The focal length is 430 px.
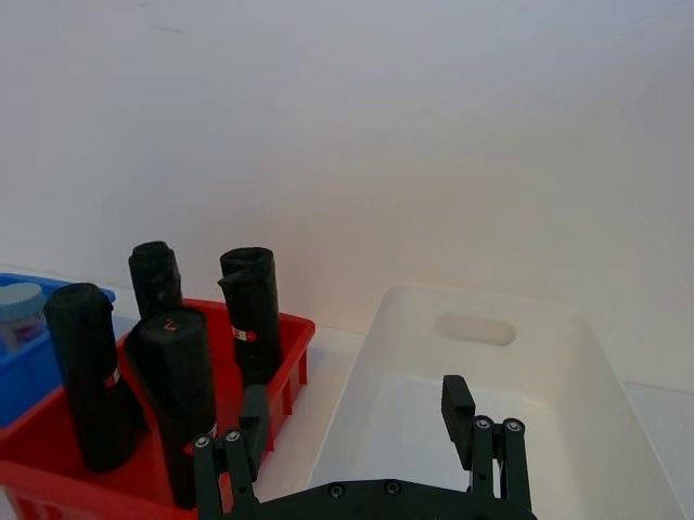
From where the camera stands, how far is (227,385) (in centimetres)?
46.4

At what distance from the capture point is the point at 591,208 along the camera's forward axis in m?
0.42

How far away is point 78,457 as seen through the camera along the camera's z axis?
359 millimetres

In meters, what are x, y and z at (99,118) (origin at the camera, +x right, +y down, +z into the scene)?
(-0.312, -0.180, 0.536)

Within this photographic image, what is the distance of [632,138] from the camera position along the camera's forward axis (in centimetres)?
38.8

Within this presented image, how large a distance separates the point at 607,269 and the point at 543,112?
177 mm

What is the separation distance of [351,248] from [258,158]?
0.501ft

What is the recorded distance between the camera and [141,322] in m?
0.28

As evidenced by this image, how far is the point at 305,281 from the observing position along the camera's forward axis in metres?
0.55

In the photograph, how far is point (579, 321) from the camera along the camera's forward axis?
0.40 m

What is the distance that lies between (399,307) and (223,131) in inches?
11.28

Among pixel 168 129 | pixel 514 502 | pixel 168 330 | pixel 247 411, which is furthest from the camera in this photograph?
pixel 168 129

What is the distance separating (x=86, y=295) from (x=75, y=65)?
0.36m

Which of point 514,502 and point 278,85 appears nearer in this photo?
point 514,502

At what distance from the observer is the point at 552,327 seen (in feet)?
1.36

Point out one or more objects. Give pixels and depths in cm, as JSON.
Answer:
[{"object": "white box", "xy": [607, 379], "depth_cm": 33.4}]

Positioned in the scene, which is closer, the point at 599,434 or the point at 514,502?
the point at 514,502

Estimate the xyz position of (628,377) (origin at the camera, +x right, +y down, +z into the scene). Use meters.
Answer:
(0.324, 0.134, 0.484)
